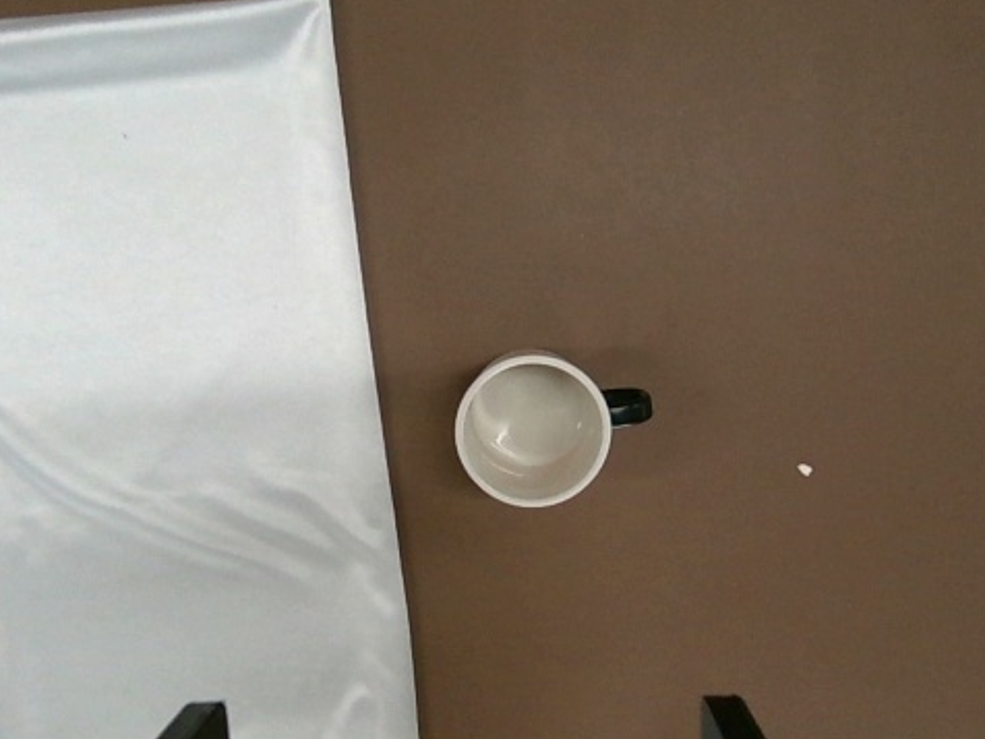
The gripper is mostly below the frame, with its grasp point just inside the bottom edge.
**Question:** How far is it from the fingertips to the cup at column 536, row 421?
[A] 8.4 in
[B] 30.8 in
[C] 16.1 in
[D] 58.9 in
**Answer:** [C]

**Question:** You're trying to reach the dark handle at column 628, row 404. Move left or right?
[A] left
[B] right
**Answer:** [B]

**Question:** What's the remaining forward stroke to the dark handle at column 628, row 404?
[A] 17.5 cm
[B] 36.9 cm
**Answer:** [B]

